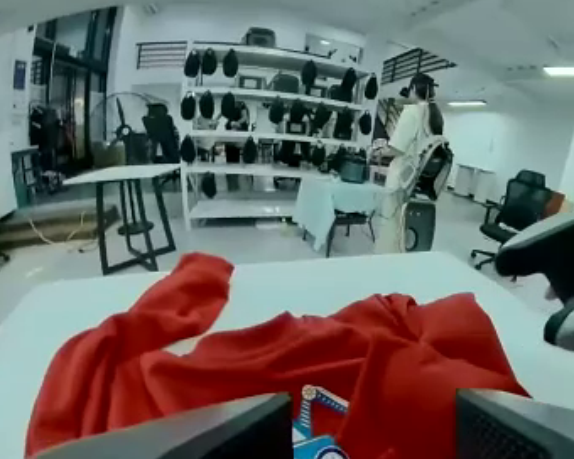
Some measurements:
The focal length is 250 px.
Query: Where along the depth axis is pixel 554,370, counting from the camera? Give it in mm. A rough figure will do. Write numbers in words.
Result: one hundred fifty-six millimetres
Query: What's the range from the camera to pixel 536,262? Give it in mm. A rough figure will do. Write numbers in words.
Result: one hundred twenty millimetres
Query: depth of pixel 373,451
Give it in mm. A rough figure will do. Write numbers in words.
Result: one hundred thirty-four millimetres
